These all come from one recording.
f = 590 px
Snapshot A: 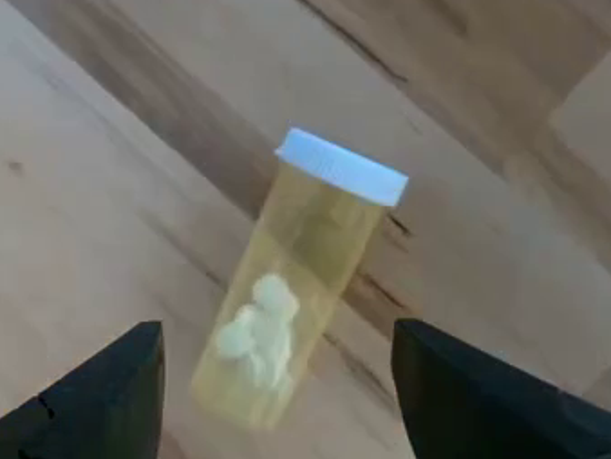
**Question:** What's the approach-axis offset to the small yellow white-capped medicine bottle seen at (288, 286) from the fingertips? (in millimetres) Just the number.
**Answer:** 29

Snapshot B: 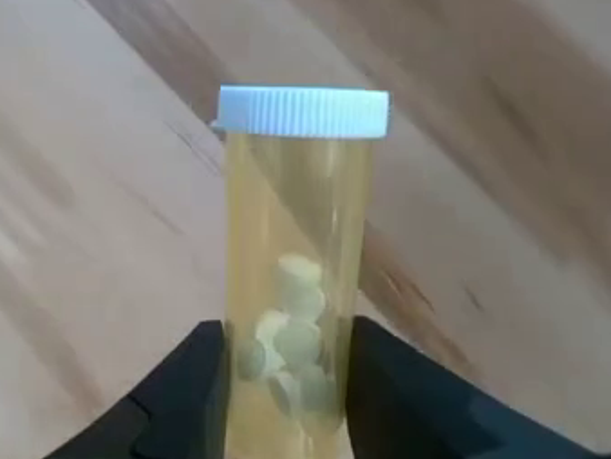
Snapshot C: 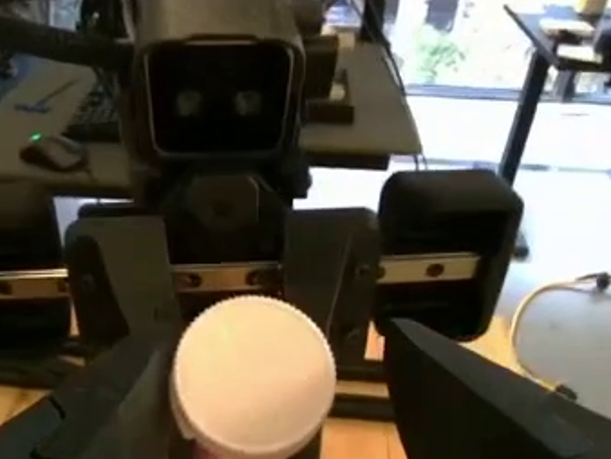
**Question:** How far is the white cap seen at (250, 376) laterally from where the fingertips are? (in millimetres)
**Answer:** 8 left

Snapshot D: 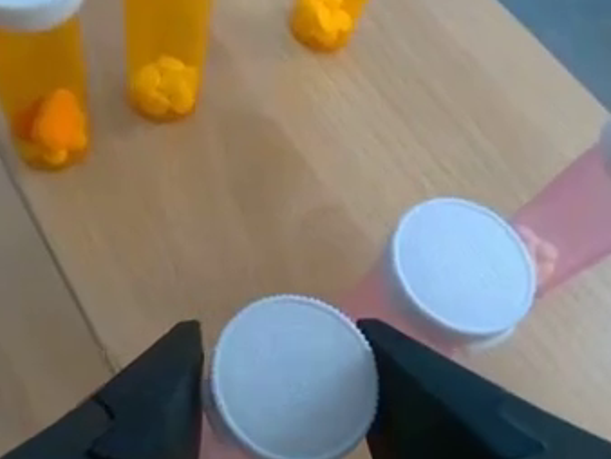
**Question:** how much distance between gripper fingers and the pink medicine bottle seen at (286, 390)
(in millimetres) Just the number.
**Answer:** 20

